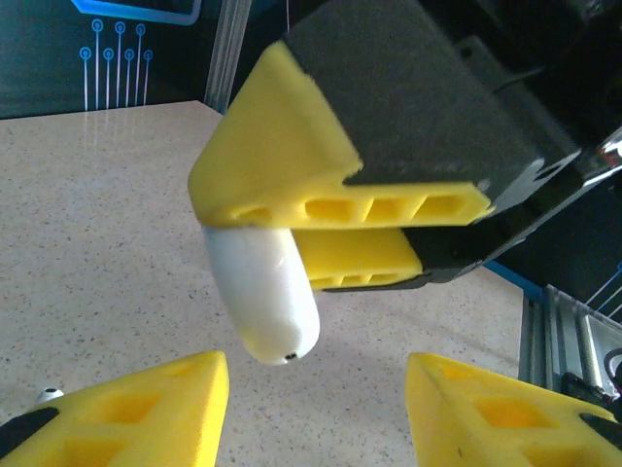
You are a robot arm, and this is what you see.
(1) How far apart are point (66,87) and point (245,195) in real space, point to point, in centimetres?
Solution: 61.9 centimetres
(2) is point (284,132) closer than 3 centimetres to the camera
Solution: no
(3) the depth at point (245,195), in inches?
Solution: 2.9 inches
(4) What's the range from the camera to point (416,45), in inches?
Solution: 2.8 inches
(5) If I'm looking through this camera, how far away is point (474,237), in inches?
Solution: 5.0 inches
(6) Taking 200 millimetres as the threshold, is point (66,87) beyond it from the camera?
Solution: yes
